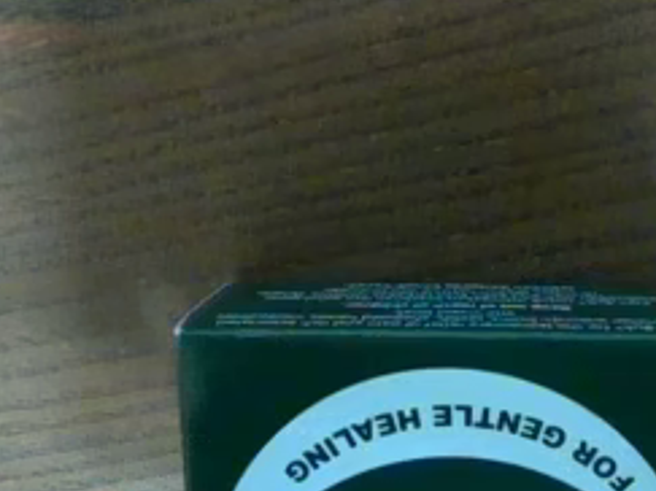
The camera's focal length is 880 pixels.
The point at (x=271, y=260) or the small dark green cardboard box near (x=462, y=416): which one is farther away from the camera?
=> For the point at (x=271, y=260) versus the small dark green cardboard box near (x=462, y=416), the deeper object is the point at (x=271, y=260).
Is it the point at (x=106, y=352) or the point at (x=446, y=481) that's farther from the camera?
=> Of the point at (x=106, y=352) and the point at (x=446, y=481), the more remote from the camera is the point at (x=106, y=352).
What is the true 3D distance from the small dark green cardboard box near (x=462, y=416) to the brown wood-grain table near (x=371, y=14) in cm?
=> Straight-line distance, the small dark green cardboard box near (x=462, y=416) to the brown wood-grain table near (x=371, y=14): 5.3 cm.
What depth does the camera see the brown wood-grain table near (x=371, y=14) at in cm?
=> Along the camera's viewing axis, the brown wood-grain table near (x=371, y=14) is 11.3 cm out.
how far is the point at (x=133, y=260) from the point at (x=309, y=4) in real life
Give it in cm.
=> Measured in 3D, the distance from the point at (x=309, y=4) to the point at (x=133, y=260) is 4.3 cm.
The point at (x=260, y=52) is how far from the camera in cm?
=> The depth of the point at (x=260, y=52) is 11.7 cm.
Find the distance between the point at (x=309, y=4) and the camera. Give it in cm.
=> Looking through the camera, the point at (x=309, y=4) is about 11.4 cm away.
